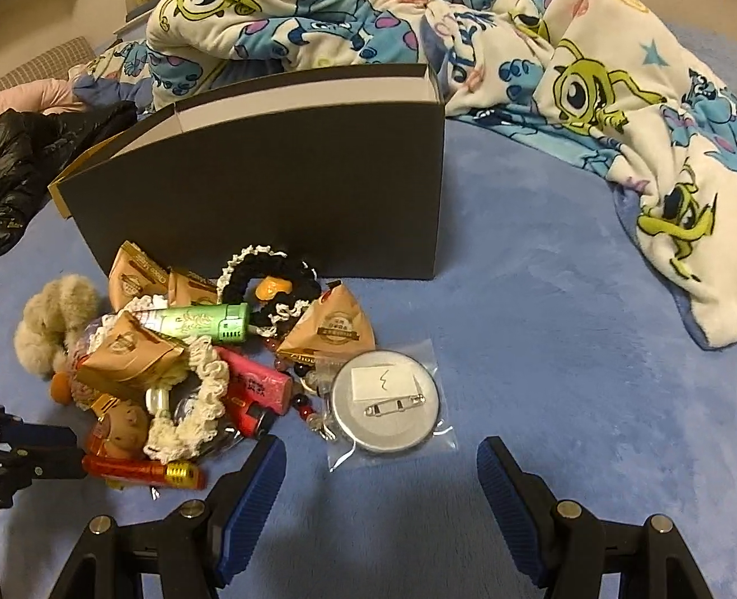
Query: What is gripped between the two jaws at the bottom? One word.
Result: Nothing
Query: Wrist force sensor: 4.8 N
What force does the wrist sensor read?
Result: The wrist sensor reads 4.8 N.
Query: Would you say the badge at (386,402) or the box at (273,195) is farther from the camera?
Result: The box.
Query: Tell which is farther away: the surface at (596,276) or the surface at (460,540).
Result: The surface at (596,276).
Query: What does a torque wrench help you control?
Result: How tightly a bolt is turned
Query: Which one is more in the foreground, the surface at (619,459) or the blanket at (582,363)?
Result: The surface at (619,459).
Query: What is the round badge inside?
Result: A clear plastic bag
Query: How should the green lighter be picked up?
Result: Grip it gently around the middle of its body, without pressing the ignition end.
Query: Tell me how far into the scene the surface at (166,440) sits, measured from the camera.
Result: 0.14 metres.
